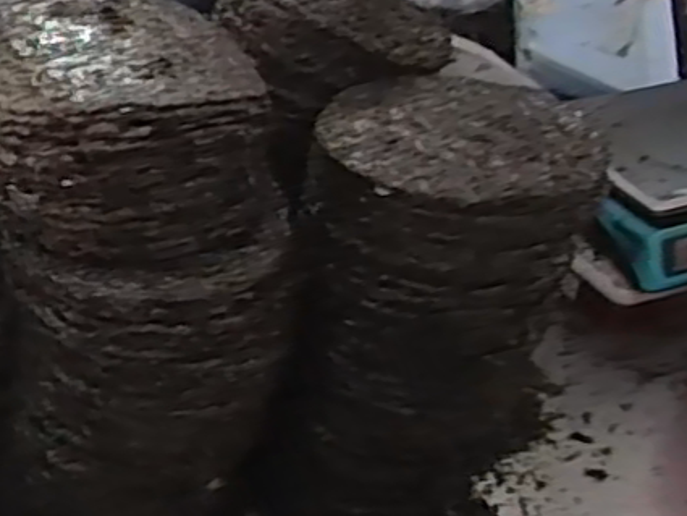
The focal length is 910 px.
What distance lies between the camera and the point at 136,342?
1.859 ft

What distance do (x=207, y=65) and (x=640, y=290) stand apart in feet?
2.029

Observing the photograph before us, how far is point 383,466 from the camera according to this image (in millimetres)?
733

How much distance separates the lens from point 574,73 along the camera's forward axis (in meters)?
1.369

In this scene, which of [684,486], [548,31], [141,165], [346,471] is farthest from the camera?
[548,31]

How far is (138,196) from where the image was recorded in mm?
543

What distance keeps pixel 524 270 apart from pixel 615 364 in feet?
1.399

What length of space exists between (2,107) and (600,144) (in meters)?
0.398

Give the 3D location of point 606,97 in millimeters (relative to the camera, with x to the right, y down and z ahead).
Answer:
(363, -225, 1356)

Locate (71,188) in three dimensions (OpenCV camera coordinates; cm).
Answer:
(-16.3, -4.2, 53.1)

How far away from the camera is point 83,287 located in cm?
54.3

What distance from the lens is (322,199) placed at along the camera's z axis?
2.130 ft

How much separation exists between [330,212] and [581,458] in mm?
416

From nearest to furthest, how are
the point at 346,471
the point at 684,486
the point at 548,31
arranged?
the point at 346,471
the point at 684,486
the point at 548,31

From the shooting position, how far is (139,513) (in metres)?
0.696

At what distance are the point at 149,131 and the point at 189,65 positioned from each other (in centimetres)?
7.5

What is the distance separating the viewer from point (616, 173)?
103.8cm

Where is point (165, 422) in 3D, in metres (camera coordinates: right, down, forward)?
(-0.123, 0.113, 0.614)

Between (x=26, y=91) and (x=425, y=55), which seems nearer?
(x=26, y=91)

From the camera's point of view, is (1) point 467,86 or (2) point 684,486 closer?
(1) point 467,86

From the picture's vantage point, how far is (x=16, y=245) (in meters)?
0.576

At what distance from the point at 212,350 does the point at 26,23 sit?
25.5 cm

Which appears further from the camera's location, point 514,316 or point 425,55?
point 425,55
